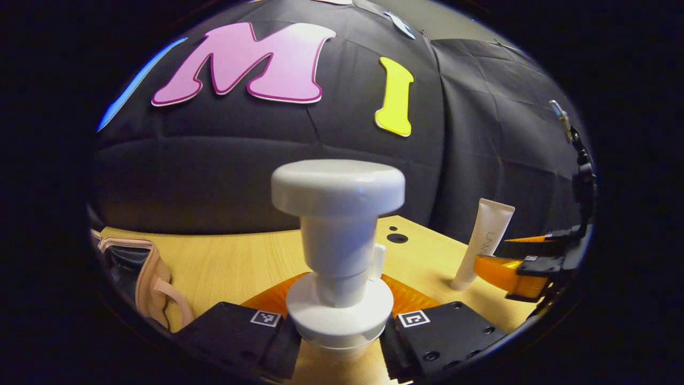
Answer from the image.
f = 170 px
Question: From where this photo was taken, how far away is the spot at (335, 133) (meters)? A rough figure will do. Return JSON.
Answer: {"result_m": 0.36}

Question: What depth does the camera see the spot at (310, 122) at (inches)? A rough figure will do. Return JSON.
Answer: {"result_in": 13}

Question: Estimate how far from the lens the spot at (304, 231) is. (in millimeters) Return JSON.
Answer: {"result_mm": 63}

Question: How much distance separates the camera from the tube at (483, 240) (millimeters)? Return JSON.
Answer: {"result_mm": 184}

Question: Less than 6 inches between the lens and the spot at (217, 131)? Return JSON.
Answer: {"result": false}

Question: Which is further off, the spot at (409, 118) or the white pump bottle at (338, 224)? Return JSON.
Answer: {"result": "spot at (409, 118)"}

